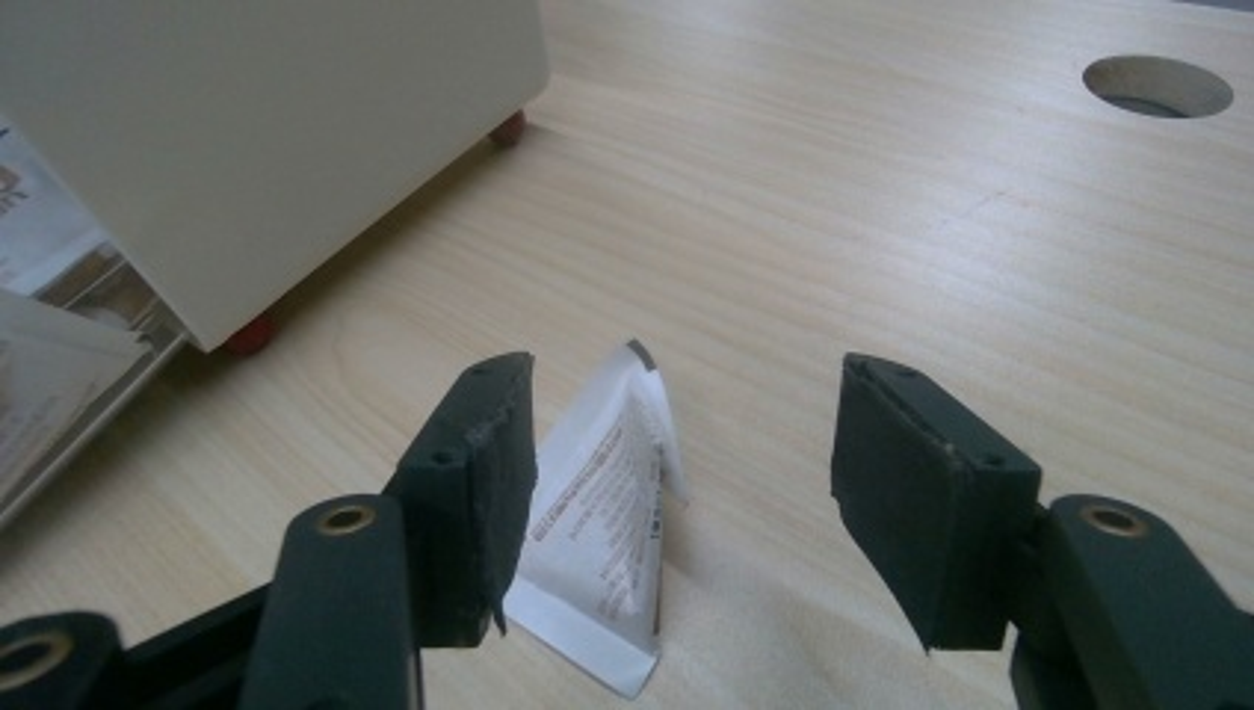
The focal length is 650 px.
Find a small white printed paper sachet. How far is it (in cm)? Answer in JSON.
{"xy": [598, 516], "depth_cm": 14.0}
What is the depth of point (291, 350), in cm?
19.3
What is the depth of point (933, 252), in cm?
20.0
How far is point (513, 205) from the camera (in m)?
0.231
